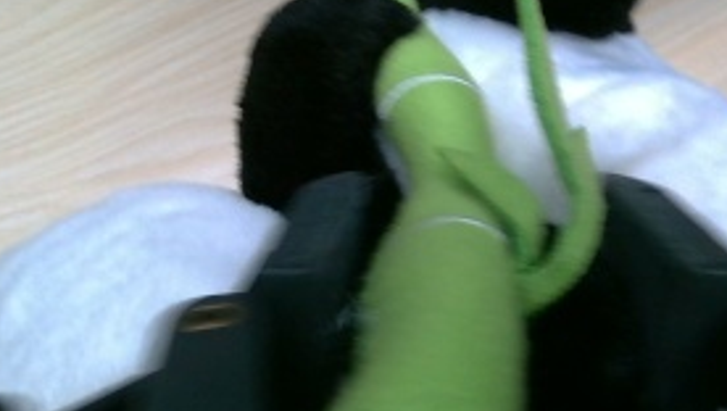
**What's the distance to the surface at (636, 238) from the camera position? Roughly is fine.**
I'd say 0.08 meters.

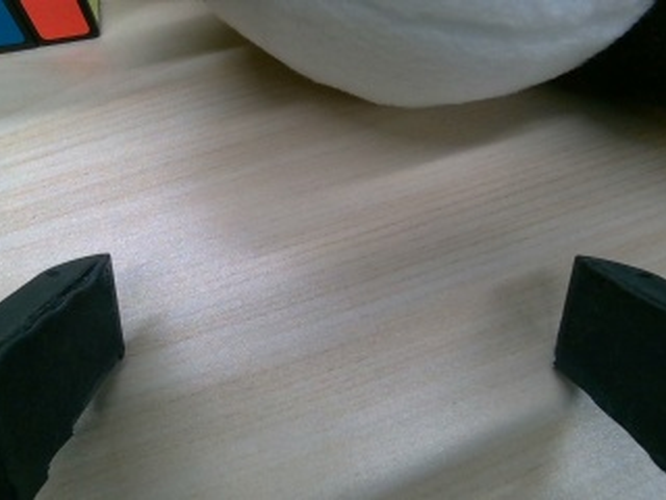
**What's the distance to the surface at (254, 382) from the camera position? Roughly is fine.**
I'd say 0.09 meters.

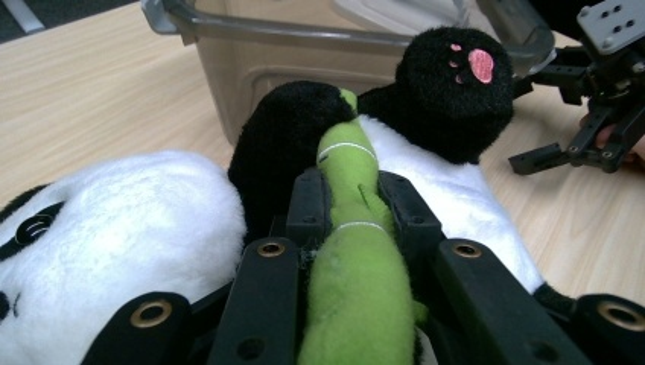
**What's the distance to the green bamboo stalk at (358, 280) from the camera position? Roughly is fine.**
I'd say 0.06 meters.

